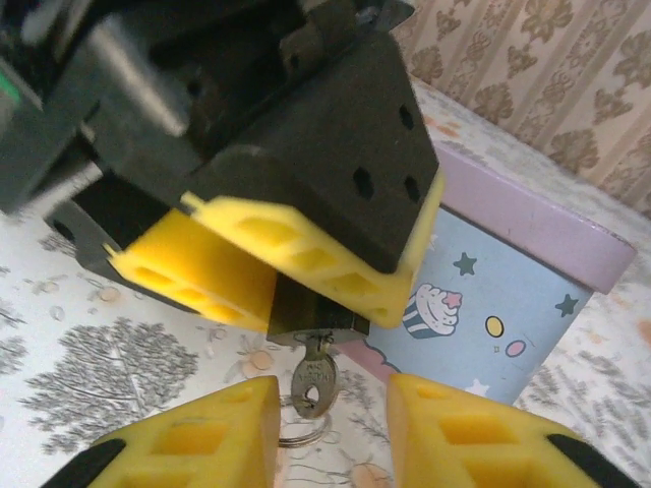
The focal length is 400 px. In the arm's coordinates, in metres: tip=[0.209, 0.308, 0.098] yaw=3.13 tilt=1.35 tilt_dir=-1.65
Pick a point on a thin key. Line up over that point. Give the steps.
Thin key: at (315, 373)
Going straight down, the gripper lands at: (333, 394)
Offset right in the picture ≈ -0.002 m
Offset up in the picture ≈ 0.009 m
Picture right, in the arm's axes = (cos(yaw), sin(yaw)) = (cos(3.13), sin(3.13)) = (-1.000, 0.012)
Picture up, in the arm's axes = (-sin(yaw), cos(yaw)) = (-0.012, -1.000)
Move = offset right × picture right + offset up × picture up = -0.002 × (-1.000, 0.012) + 0.009 × (-0.012, -1.000) = (0.002, -0.009) m
Target = tip + move = (0.209, 0.308) + (0.002, -0.009) = (0.211, 0.299) m
Length of the move = √(0.002² + (-0.009)²) = 0.009 m
Lined up before the move (within 0.02 m)? 0.009 < 0.02, so yes
